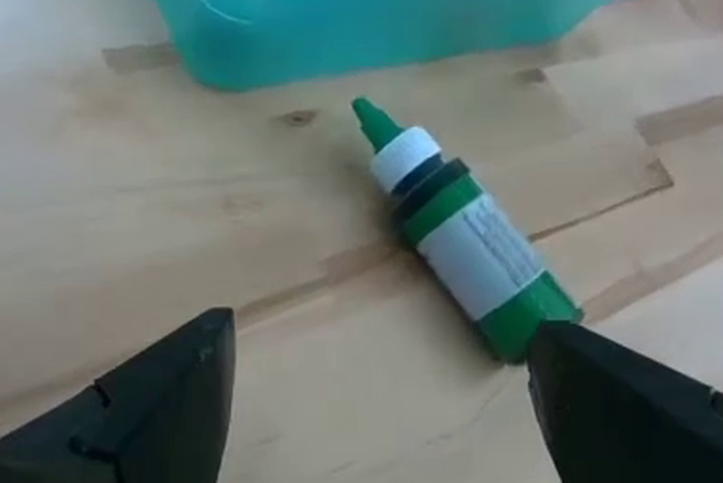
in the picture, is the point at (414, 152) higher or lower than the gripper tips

In the picture, the point at (414, 152) appears higher than the gripper tips.

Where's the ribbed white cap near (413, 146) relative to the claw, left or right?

Easy: right.

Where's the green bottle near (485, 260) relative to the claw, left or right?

Easy: right.

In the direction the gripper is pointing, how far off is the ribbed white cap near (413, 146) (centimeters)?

13.4 centimeters more.

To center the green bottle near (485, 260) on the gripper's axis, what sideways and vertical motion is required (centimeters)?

Move 4.4 centimeters to the right and 3.0 centimeters down.

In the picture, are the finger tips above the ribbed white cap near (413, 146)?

No.

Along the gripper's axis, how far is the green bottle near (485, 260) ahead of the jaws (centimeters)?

Close to 10.7 centimeters.

